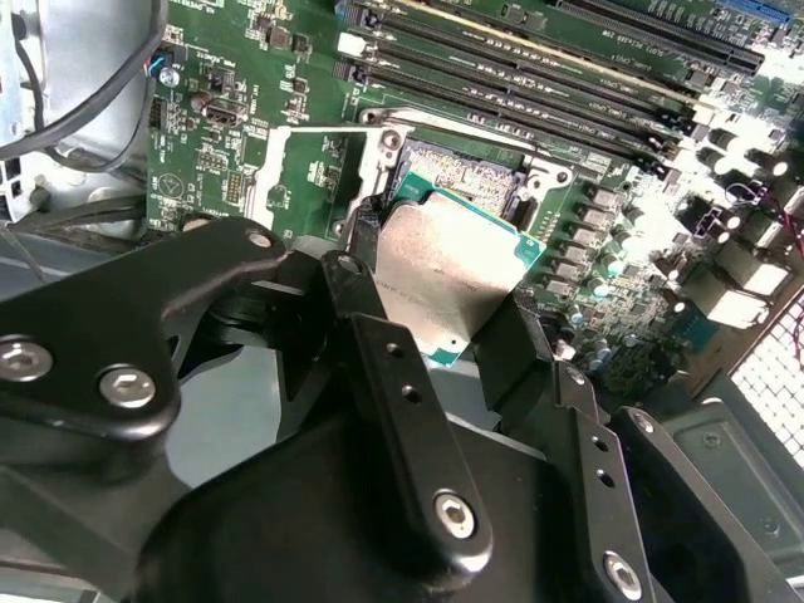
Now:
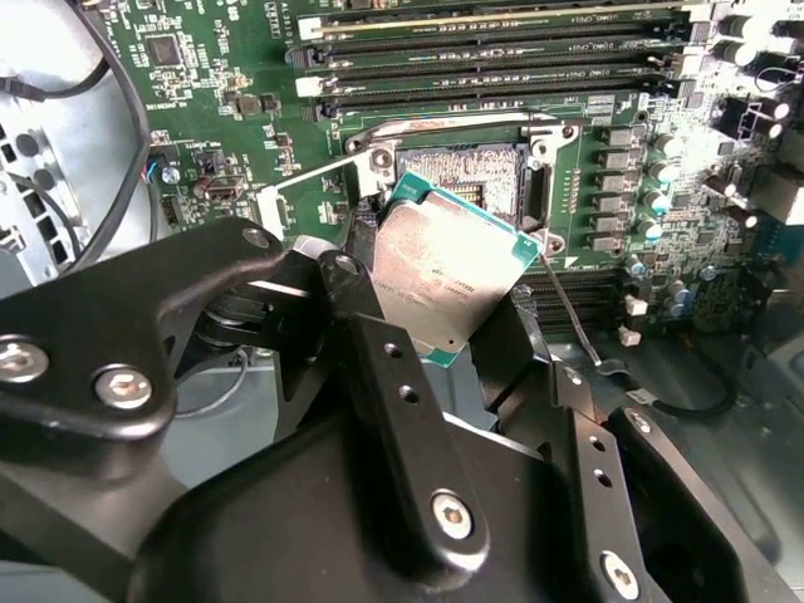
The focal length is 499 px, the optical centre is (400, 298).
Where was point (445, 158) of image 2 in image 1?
[448, 161]
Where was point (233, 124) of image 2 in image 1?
[255, 51]
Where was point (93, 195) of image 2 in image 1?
[71, 65]
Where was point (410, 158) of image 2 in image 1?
[416, 149]
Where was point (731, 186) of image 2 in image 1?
[675, 272]
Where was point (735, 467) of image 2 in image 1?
hidden
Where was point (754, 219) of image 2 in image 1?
[682, 305]
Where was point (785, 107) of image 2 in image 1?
[737, 220]
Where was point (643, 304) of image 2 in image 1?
[572, 351]
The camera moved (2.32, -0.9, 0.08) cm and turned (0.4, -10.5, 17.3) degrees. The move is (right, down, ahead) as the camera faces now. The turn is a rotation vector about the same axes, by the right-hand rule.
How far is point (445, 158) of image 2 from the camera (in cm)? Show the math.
Match in image 1: (448, 161)
Lens distortion: small
With the camera's turn undone = (448, 161) rotated by (-0.4, 10.5, -17.3) degrees = (497, 139)
Parallax in x = 497 - 445 = 52 px
Pixels from centre = 497 - 400 = 97 px
Depth = (focal length * move right - pixels from centre * move ahead) / parallax = (499 * 2.32 - 97 * 0.08) / 52 = (1157.68 - 7.76) / 52 = 1149.92 / 52 = 22.1 cm
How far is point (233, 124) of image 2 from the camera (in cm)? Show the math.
Match in image 1: (255, 51)
Lens distortion: small
With the camera's turn undone = (255, 51) rotated by (-0.4, 10.5, -17.3) degrees = (287, 105)
Parallax in x = 287 - 233 = 54 px
Pixels from centre = 287 - 400 = -113 px
Depth = (focal length * move right - pixels from centre * move ahead) / parallax = (499 * 2.32 - (-113) * 0.08) / 54 = (1157.68 - (-9.04)) / 54 = 1166.72 / 54 = 21.6 cm
